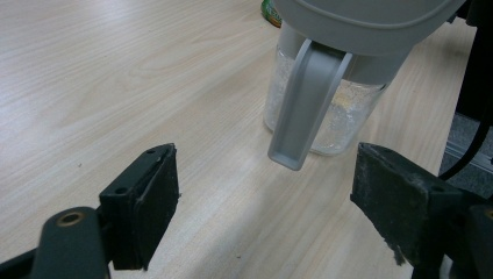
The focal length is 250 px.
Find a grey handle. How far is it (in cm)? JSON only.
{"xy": [321, 64], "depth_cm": 11.5}
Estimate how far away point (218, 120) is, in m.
0.201
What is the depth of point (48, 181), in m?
0.150
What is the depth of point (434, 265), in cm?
6.8
